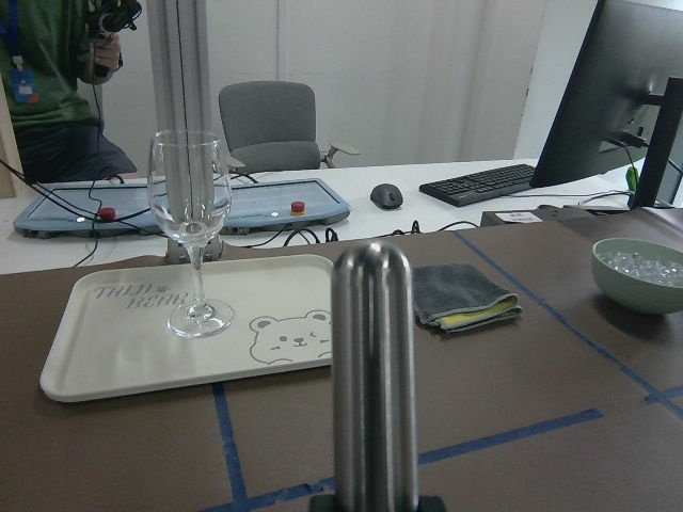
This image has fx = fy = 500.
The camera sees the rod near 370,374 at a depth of 4.4in.
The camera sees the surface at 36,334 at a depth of 19.9in.
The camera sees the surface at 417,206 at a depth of 46.6in.
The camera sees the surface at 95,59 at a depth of 49.6in.
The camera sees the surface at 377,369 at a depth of 4.4in.
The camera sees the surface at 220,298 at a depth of 22.9in.
